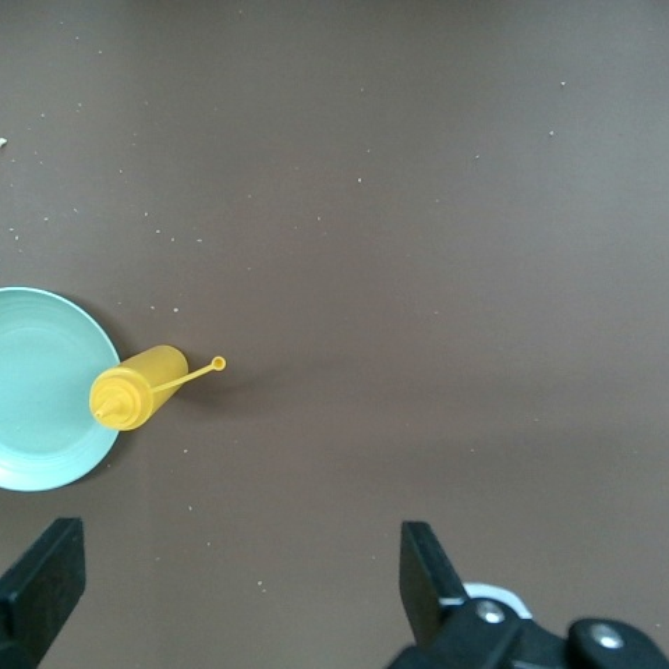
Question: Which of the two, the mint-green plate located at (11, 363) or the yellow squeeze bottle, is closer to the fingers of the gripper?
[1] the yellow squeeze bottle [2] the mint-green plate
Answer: [1] the yellow squeeze bottle

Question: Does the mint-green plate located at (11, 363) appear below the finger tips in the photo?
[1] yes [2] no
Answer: [2] no

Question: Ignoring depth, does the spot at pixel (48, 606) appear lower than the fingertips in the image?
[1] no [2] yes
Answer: [2] yes

